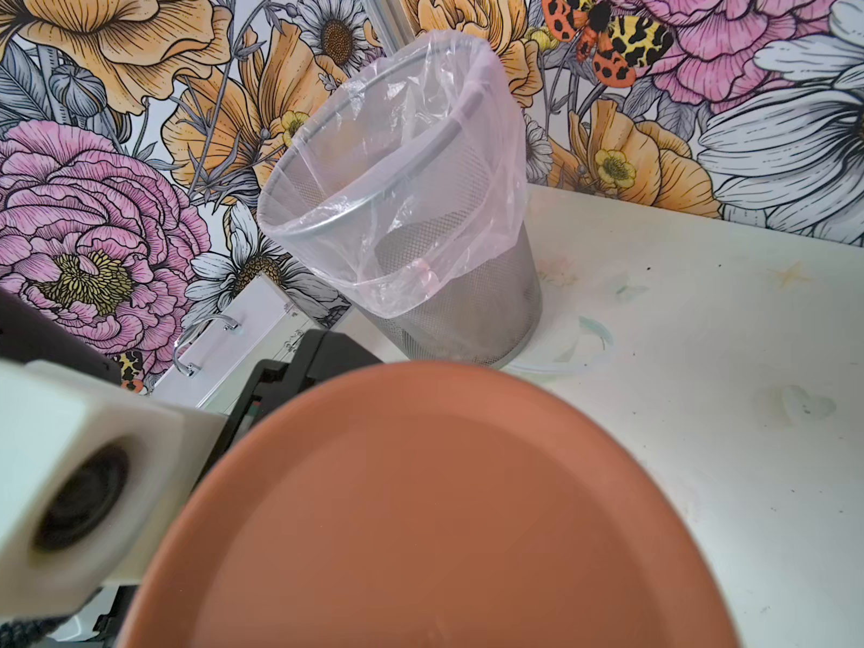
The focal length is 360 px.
Per the end effector's camera, does it need to go up or down to point at the brown lid?
Up.
I need to center on the brown lid. Shift left or right?
Left.
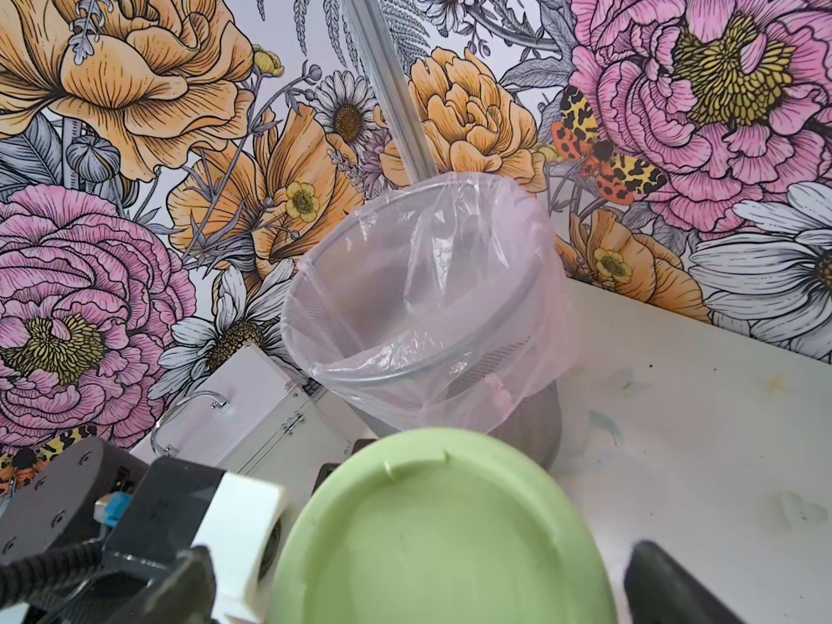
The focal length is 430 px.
Per the end effector's camera, does it need to go up or down to point at the green lid?
Down.
